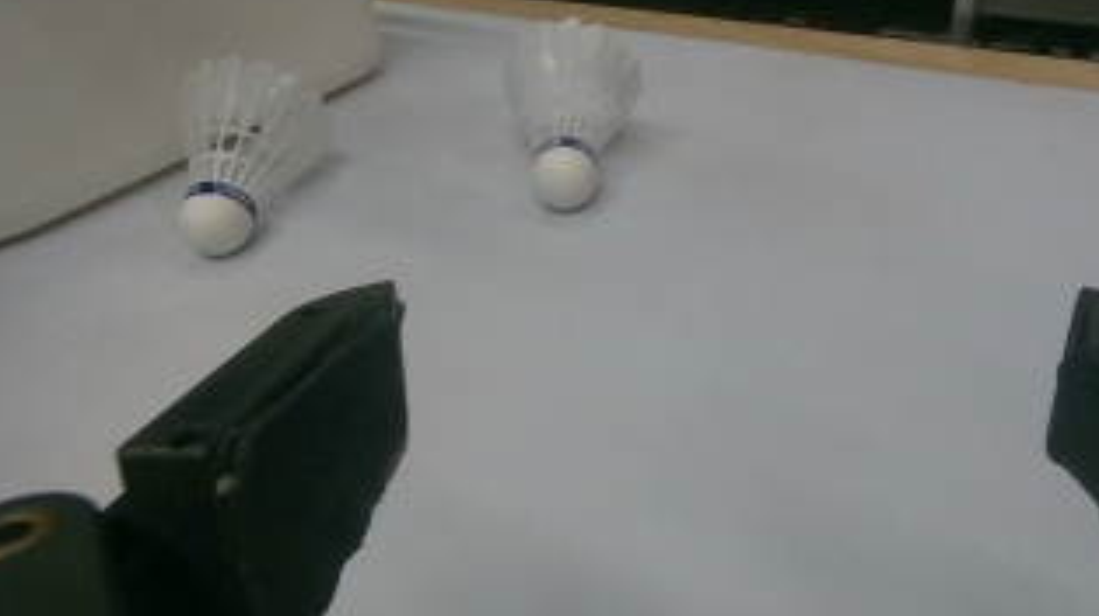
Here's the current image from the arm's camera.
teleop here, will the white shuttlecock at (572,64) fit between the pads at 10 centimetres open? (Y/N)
Y
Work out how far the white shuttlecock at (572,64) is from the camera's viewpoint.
Roughly 32.4 centimetres.
